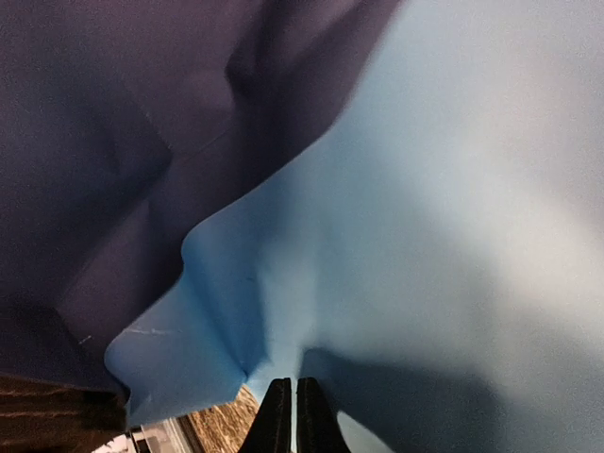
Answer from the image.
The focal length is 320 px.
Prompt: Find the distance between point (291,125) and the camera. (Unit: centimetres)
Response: 9.4 centimeters

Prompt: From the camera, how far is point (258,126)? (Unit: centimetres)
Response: 10.2 centimeters

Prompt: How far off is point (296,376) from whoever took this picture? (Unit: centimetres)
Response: 9.9 centimeters

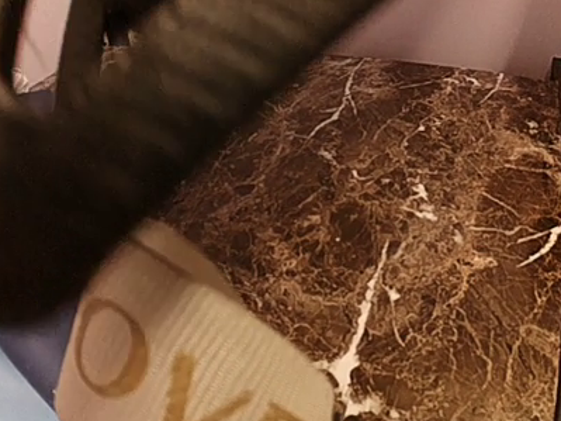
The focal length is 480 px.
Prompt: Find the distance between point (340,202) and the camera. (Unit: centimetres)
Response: 35.0 centimeters

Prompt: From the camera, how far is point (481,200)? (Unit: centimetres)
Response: 33.1 centimeters

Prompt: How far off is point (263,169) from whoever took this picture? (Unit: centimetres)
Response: 39.6 centimeters

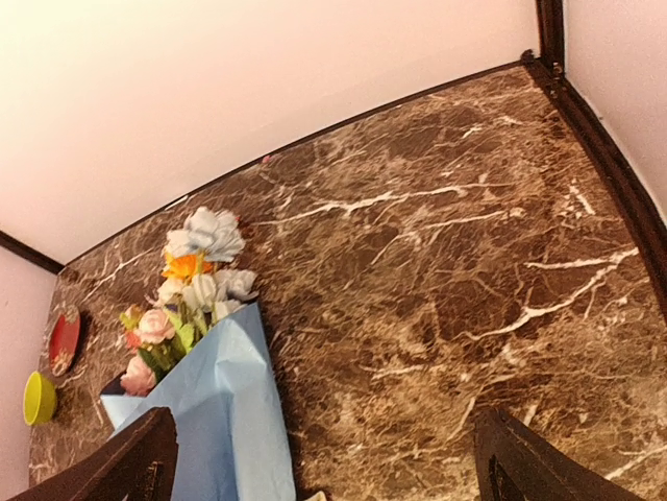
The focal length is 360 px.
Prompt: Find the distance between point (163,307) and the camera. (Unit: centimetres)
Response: 36.0 centimeters

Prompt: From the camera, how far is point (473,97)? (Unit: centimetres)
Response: 40.4 centimeters

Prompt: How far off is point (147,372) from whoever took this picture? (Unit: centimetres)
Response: 32.9 centimeters

